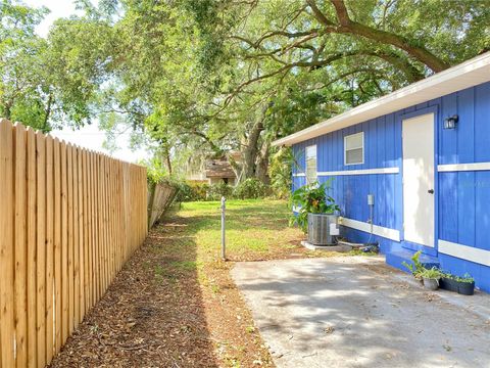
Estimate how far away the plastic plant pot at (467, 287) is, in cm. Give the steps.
Opposite edges: (457, 288), (474, 288)
True size ~ 21.8 cm
Size in pixels = 474 - 457 = 17 px
Focal length ~ 390 px
Depth = focal length * true size / size in pixels = 390 * 21.8 / 17 = 500.1 cm
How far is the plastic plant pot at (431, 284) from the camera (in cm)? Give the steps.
Opposite edges: (423, 284), (439, 284)
True size ~ 21.7 cm
Size in pixels = 439 - 423 = 16 px
Depth = focal length * true size / size in pixels = 390 * 21.7 / 16 = 528.9 cm
